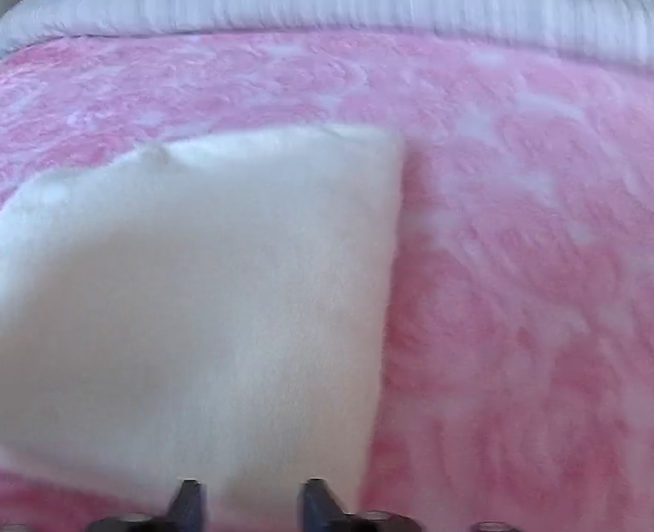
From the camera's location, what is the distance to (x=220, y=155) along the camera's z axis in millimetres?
345

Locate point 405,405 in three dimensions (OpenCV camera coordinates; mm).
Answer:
(35, 59, 227)

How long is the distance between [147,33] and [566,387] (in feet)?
2.961

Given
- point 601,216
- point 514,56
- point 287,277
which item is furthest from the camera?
point 514,56

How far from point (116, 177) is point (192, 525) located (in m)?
0.264

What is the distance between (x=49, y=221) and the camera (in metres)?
0.275

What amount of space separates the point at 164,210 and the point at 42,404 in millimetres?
126

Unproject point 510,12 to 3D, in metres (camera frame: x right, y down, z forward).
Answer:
(0.261, -0.357, 0.664)

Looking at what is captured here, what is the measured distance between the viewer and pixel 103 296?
0.749 feet

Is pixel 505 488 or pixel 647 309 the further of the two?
pixel 647 309

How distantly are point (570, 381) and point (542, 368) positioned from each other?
0.015 metres

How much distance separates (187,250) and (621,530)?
229 mm

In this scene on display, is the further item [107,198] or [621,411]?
[107,198]

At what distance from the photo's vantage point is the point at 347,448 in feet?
0.598

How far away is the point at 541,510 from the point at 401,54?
0.598 metres

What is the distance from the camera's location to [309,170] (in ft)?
1.071

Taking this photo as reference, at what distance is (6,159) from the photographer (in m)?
0.517

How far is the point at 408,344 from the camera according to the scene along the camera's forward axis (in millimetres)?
256

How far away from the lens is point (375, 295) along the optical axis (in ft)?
0.797

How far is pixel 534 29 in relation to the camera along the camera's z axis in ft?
2.179

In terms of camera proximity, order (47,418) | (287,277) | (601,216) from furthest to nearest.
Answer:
1. (601,216)
2. (287,277)
3. (47,418)

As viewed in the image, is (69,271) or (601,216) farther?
(601,216)

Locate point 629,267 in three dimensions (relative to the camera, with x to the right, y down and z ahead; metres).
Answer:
(0.195, -0.008, 0.311)
